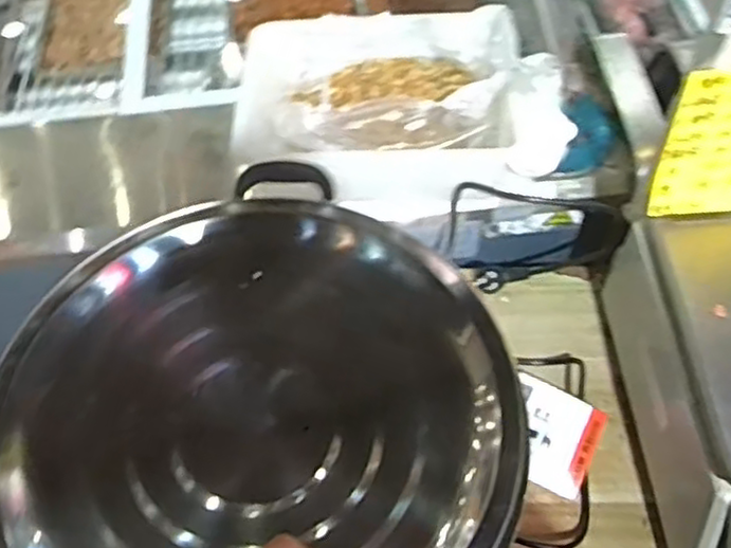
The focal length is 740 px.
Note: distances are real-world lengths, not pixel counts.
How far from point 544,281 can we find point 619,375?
0.510ft

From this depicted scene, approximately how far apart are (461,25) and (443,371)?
50.1 centimetres

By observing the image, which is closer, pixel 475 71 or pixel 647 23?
pixel 475 71

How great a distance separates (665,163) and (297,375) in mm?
391

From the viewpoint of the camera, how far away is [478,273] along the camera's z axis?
92.0 cm

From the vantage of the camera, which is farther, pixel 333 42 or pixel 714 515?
pixel 333 42

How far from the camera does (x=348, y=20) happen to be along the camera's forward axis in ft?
3.06

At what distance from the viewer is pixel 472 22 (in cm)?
92.4

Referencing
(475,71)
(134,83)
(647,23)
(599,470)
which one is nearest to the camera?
(599,470)

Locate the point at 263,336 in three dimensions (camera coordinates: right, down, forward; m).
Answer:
(-0.093, 0.058, 0.672)

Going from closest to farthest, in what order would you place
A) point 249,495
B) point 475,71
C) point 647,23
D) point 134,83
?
1. point 249,495
2. point 475,71
3. point 134,83
4. point 647,23

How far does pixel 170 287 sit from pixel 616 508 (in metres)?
0.51

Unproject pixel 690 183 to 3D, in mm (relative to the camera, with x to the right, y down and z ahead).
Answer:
(307, -84, 720)

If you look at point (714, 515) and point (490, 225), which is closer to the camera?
point (714, 515)

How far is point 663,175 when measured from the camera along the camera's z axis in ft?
2.32

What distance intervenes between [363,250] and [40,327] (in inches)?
11.70

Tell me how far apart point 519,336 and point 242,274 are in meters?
0.38

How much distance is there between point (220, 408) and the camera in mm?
638

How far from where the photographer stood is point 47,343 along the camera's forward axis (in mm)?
632

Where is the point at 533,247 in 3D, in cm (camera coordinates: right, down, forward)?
(22.2, -3.4, 99.4)

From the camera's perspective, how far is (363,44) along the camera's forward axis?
937 mm

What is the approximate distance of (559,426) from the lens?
0.79 m

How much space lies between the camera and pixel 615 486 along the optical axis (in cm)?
78.6
